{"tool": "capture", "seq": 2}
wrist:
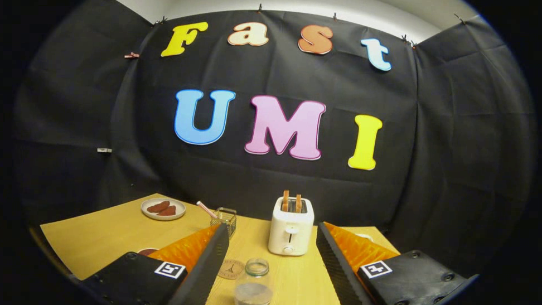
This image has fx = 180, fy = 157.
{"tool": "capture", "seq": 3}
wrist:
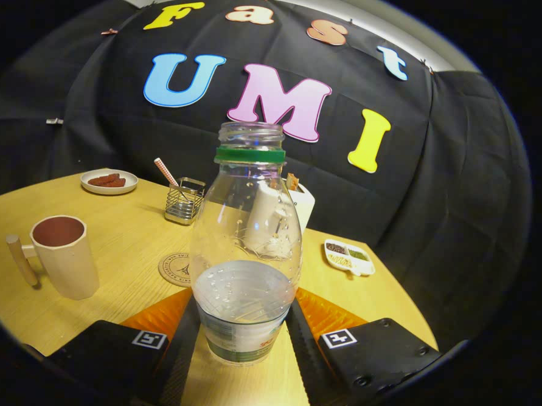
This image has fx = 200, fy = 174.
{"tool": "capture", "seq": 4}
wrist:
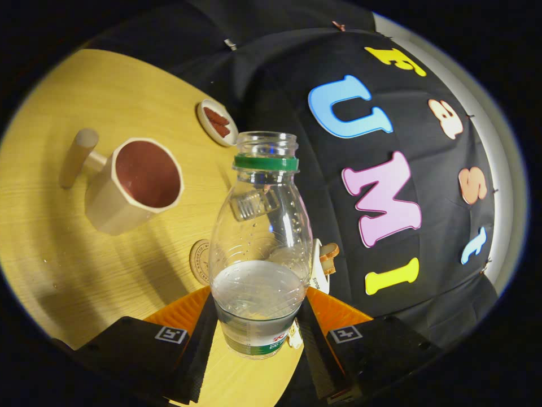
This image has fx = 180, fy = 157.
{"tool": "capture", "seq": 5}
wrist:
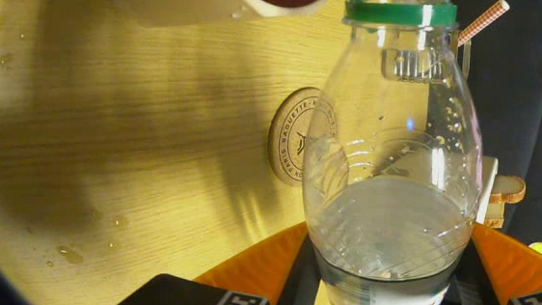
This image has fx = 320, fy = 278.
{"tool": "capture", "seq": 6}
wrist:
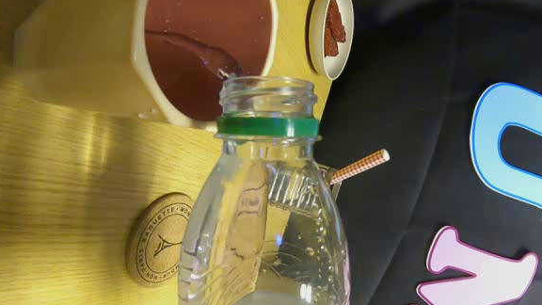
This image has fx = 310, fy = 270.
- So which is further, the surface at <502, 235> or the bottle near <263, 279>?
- the surface at <502, 235>
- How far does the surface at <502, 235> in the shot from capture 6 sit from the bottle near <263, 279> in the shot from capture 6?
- 66.3 cm
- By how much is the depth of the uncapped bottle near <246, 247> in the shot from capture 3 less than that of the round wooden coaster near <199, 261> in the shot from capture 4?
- 15.6 cm
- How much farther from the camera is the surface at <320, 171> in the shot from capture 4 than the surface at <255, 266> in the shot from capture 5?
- 52.8 cm
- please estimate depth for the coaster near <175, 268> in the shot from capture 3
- 24.6 cm
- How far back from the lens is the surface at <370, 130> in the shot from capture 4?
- 58.4 cm
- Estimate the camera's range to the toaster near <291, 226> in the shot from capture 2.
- 44.1 cm
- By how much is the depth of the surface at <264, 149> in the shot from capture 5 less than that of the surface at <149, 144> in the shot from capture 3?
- 40.5 cm
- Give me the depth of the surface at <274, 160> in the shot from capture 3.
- 9.1 cm
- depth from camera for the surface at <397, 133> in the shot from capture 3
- 69.1 cm
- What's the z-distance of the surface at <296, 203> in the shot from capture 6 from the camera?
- 8.9 cm
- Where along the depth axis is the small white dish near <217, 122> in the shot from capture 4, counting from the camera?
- 56.3 cm
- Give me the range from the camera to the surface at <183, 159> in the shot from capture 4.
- 35.3 cm
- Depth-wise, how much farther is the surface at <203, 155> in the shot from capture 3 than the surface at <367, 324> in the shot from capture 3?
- 58.6 cm
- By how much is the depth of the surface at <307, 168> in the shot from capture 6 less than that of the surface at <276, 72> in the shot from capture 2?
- 71.0 cm
